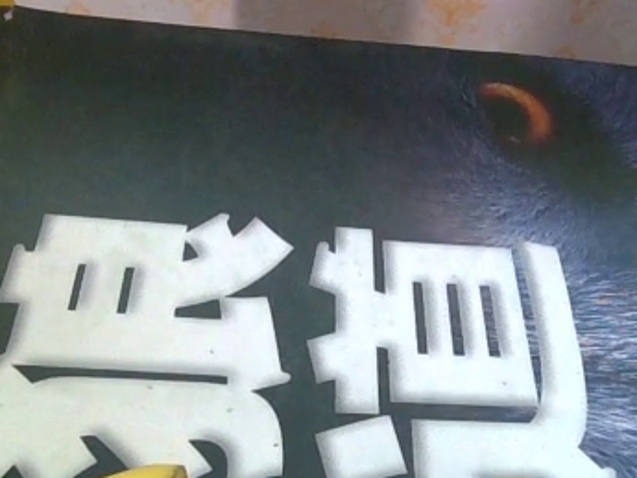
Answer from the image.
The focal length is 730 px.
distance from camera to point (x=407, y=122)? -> 144 millimeters
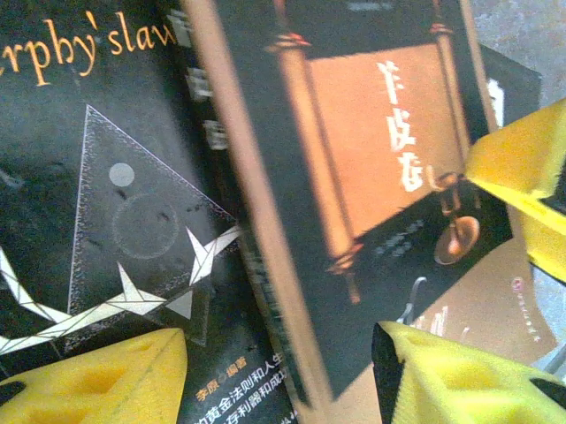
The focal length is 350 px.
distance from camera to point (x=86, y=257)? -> 81 millimeters
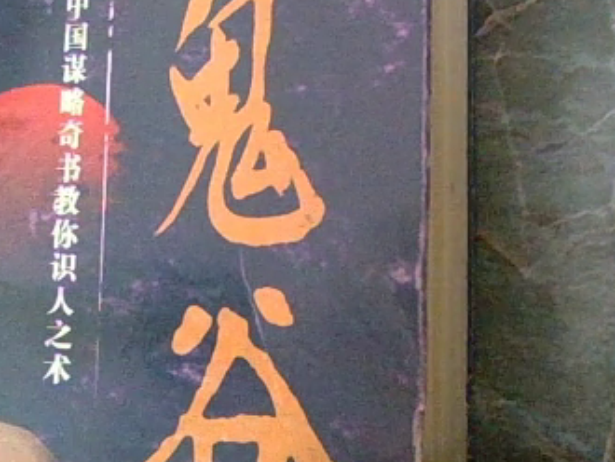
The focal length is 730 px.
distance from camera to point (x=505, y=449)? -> 97 millimeters
